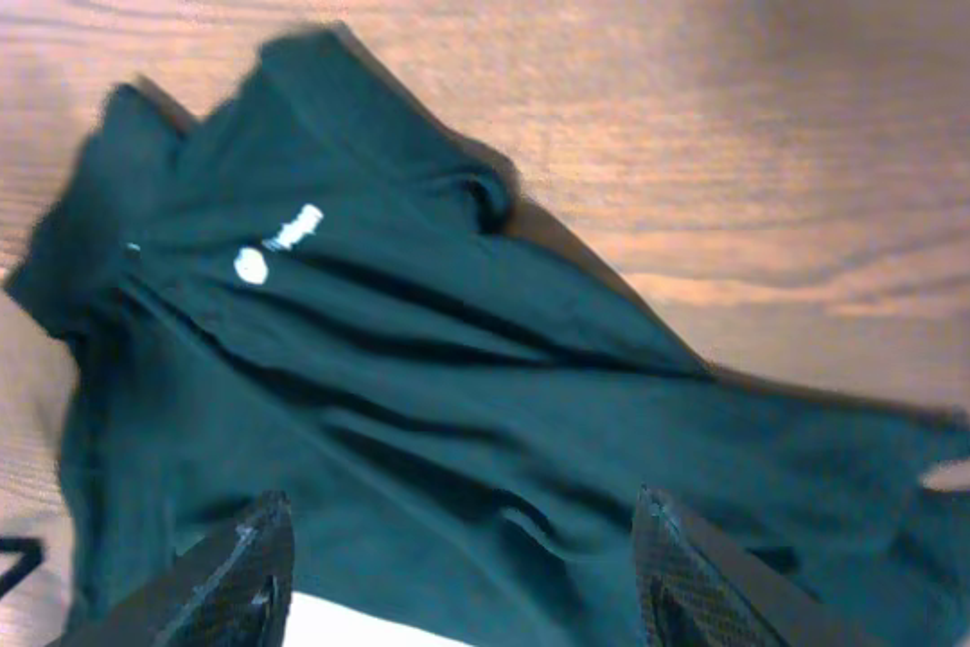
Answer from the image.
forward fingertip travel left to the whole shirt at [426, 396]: 27.0 centimeters
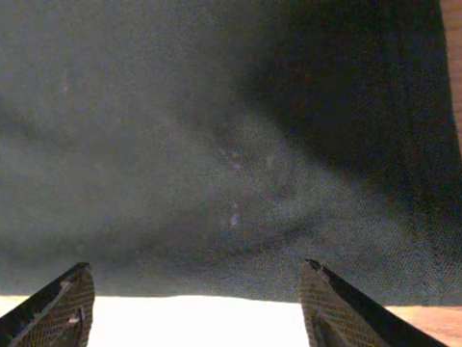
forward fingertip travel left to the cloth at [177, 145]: 7.1 centimeters
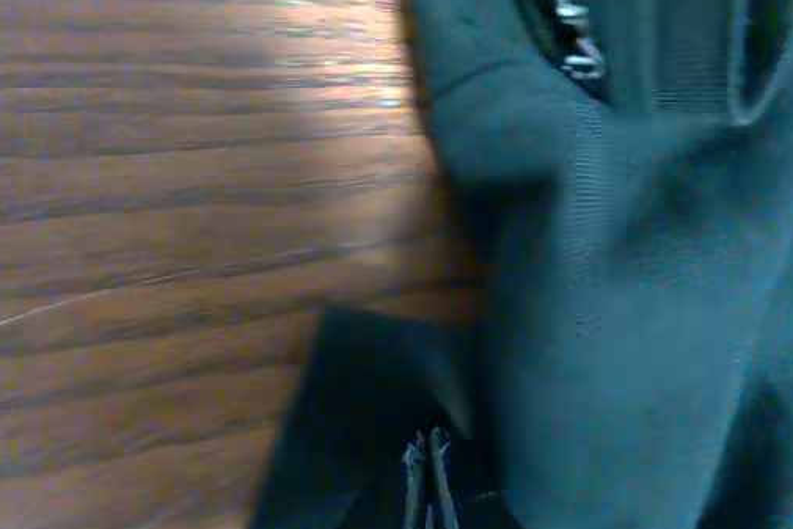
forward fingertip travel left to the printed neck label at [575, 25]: 4.9 centimeters
